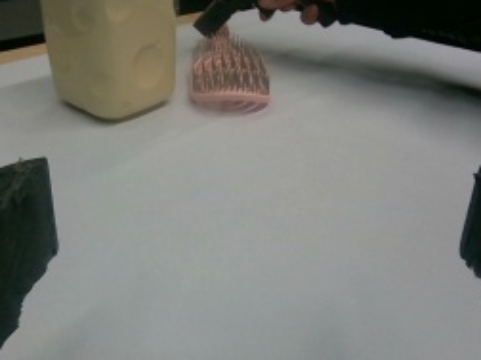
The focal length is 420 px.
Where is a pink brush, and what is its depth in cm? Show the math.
Pixel: (230, 73)
Edge pixels: (194, 66), (266, 72)
Span in the image = √((266 - 194)² + (72 - 66)²) = 72 px
Physical span ≈ 6.8 cm
Distance = focal length · physical span / span in the image = 420 · 6.8 / 72 = 39.7 cm
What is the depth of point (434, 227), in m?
0.242
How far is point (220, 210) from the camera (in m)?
0.244
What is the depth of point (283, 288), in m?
0.197
